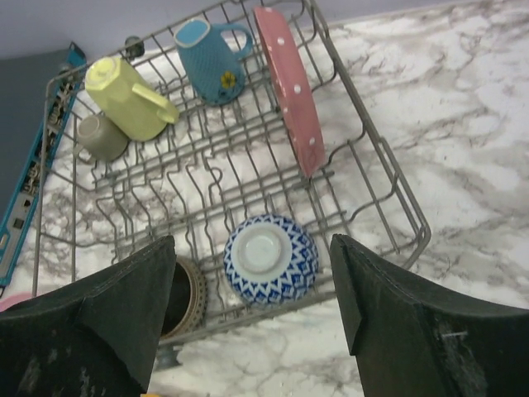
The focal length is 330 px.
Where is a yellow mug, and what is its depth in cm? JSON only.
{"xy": [128, 99], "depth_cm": 45.4}
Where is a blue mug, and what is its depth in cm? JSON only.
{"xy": [211, 58], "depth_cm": 44.3}
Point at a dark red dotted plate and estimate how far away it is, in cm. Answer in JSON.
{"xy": [291, 87], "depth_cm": 27.9}
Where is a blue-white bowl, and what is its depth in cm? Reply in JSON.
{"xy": [270, 259], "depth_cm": 34.3}
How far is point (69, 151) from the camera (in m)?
0.581
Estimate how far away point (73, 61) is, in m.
0.623
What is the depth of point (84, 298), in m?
0.080
